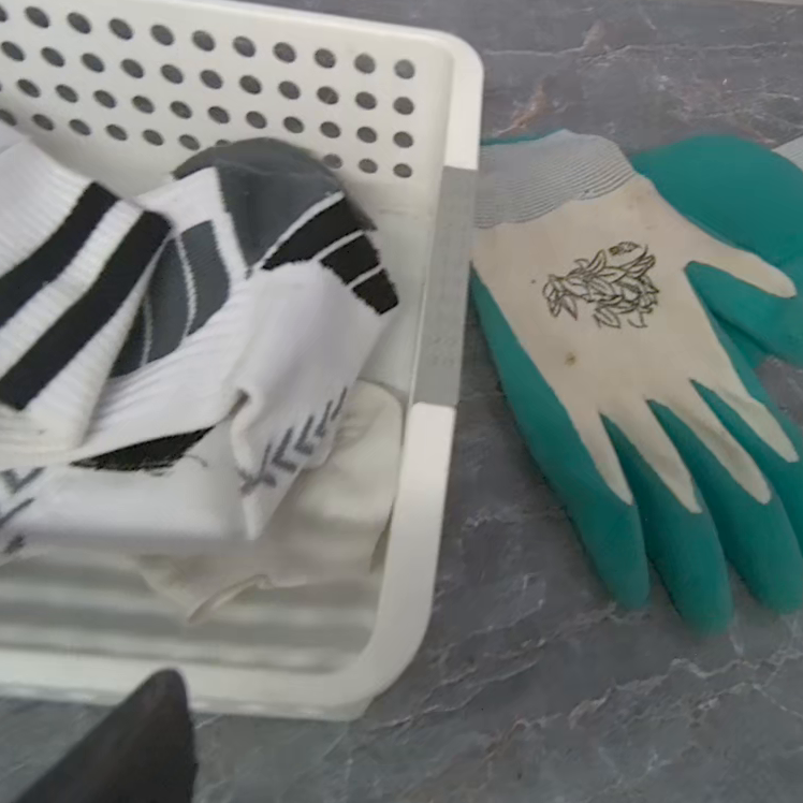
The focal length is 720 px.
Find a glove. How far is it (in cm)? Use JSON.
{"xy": [684, 475], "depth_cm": 23.8}
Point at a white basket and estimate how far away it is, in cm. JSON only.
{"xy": [119, 72], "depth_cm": 27.7}
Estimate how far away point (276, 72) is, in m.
0.27
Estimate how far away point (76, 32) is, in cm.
26.6
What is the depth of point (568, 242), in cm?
28.6
